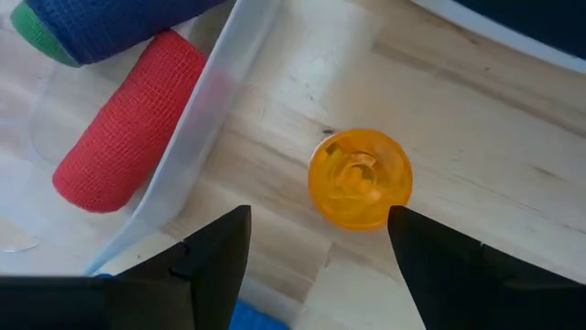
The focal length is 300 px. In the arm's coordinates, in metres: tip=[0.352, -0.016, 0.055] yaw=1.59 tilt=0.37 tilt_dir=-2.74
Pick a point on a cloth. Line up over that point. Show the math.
Cloth: pixel (106, 166)
Spot straight below the gripper: (327, 195)
Error right in the picture ≈ -0.111 m
Error up in the picture ≈ 0.018 m
Picture right, in the arm's axes = (cos(yaw), sin(yaw)) = (cos(1.59), sin(1.59)) = (-0.019, 1.000)
Picture up, in the arm's axes = (-sin(yaw), cos(yaw)) = (-1.000, -0.019)
Move = error right × picture right + error up × picture up = -0.111 × (-0.019, 1.000) + 0.018 × (-1.000, -0.019) = (-0.016, -0.111) m
Goal = tip + move = (0.352, -0.016) + (-0.016, -0.111) = (0.336, -0.127) m
Length of the move = √((-0.016)² + (-0.111)²) = 0.112 m
Lined up already (within 0.02 m)? 0.112 ≥ 0.02, so no
